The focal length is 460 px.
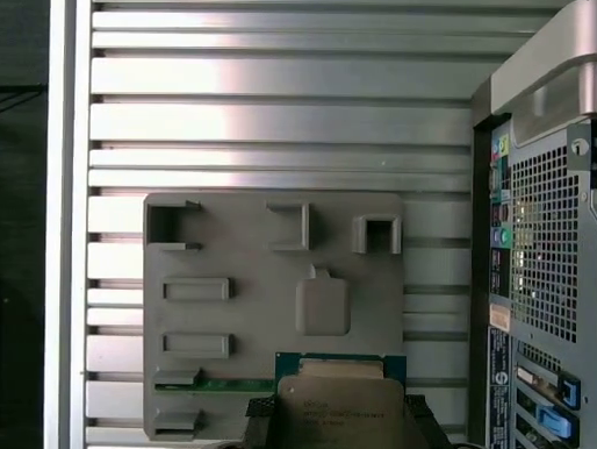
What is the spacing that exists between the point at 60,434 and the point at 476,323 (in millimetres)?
366

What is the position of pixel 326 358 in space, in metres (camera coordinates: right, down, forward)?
(0.010, 0.048, 0.164)

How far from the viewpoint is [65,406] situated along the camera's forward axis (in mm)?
400

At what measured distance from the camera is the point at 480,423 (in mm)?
367

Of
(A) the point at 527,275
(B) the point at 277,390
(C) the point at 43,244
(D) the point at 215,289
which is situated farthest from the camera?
(C) the point at 43,244

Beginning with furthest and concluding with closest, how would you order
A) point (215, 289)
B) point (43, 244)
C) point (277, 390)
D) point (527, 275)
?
point (43, 244) > point (215, 289) > point (527, 275) > point (277, 390)

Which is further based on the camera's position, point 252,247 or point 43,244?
point 43,244

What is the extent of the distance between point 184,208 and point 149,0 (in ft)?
0.603

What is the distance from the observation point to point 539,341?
28.4 cm

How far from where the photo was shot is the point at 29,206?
1251 millimetres

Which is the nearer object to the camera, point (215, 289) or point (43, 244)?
point (215, 289)

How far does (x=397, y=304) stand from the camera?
1.259ft

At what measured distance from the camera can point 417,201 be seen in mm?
390

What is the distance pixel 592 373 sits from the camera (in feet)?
0.741

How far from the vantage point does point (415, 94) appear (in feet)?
1.286

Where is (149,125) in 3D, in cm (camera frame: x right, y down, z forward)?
(-12.8, -8.5, 40.1)

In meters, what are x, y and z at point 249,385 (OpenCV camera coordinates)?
(-0.040, 0.132, 0.374)

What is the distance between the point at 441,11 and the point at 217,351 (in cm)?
34.3

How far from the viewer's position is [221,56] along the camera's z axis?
1.312ft

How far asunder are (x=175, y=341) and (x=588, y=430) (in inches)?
11.50

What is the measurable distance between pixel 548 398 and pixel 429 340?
0.106 meters

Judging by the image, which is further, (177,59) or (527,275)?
(177,59)

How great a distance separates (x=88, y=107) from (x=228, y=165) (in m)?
0.132
